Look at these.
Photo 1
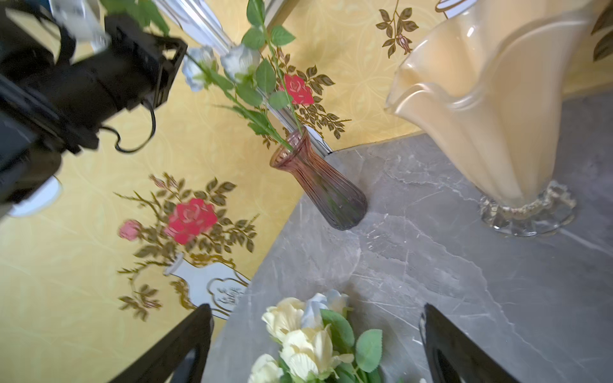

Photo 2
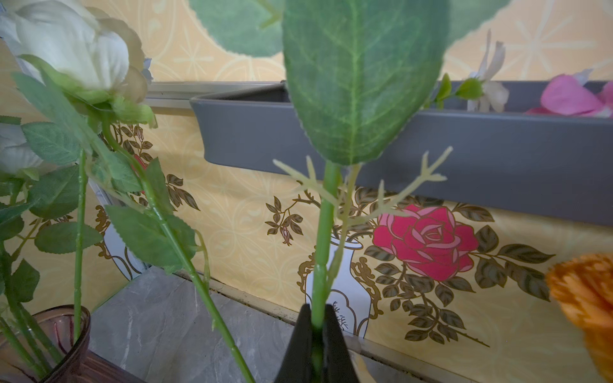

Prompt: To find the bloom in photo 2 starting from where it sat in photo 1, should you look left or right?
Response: Right.

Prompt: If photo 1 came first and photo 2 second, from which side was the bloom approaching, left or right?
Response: Left.

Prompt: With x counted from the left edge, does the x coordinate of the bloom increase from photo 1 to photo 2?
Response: Yes.

